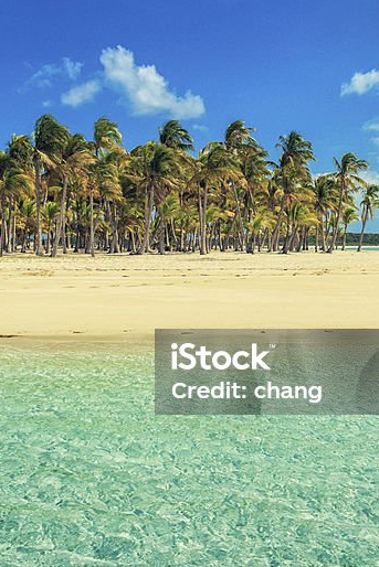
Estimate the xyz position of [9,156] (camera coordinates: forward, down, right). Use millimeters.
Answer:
(67347, -14591, -20374)

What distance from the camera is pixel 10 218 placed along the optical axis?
80.9 meters

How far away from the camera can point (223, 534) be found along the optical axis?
5.43 meters

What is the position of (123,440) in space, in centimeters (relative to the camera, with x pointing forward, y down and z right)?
(767, 185, -78)

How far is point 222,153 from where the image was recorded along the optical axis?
71038 mm

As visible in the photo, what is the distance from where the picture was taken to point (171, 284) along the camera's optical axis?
26149mm

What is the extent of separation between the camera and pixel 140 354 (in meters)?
12.0

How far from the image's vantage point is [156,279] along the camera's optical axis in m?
29.3

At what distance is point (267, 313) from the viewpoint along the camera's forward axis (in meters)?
16.6

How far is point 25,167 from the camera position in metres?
66.9

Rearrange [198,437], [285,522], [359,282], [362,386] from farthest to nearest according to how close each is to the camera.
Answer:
[359,282]
[362,386]
[198,437]
[285,522]

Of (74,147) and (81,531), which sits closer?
(81,531)

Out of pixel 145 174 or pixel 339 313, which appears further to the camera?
pixel 145 174

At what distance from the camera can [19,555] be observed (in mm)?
5204

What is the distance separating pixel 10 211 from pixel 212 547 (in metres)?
78.9

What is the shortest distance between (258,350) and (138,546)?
23.5ft

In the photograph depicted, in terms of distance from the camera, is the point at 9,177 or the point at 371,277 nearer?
the point at 371,277

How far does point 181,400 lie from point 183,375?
154 cm

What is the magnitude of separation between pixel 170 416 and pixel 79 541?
3302 millimetres

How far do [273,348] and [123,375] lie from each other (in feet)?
10.9

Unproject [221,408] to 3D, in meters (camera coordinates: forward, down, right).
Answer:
(9.05, 1.78, 0.49)

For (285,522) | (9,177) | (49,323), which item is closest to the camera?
(285,522)

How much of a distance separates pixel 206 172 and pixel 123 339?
59881mm
